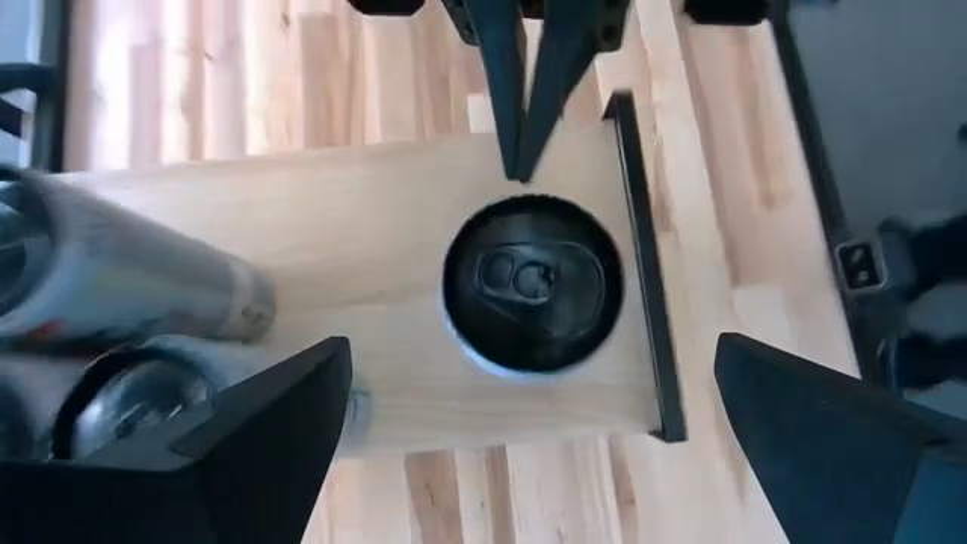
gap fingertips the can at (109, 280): 6.4 inches
